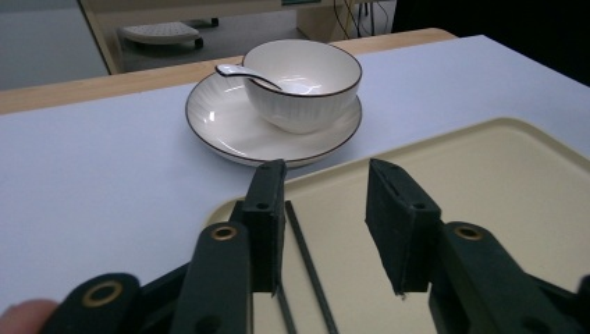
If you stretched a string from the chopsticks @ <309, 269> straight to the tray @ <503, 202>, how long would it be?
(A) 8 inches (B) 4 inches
A
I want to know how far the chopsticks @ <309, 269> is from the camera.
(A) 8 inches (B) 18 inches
A
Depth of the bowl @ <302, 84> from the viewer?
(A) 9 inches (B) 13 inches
B
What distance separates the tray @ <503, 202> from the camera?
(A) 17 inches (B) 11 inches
B
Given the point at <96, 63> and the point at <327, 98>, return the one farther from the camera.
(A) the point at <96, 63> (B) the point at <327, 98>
A
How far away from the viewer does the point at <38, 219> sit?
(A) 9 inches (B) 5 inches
A
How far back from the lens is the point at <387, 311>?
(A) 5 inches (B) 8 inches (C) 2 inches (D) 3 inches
B
